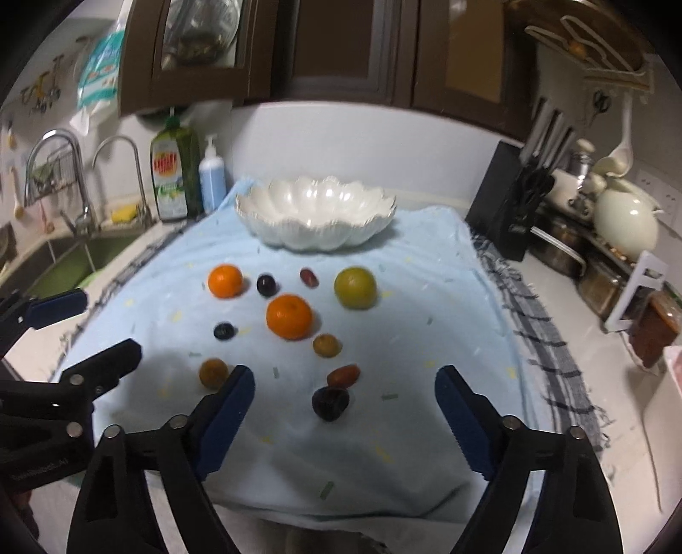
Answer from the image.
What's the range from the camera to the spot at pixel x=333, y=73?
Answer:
Roughly 52.1cm.
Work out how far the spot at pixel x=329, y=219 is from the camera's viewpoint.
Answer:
Roughly 50.6cm.
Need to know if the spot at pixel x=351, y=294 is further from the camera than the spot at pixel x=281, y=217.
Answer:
No.
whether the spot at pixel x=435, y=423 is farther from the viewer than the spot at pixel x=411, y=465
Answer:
Yes.
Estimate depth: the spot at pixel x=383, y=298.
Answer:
Roughly 32.3cm.
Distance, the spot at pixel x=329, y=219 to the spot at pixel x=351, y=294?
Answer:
Roughly 26.7cm.
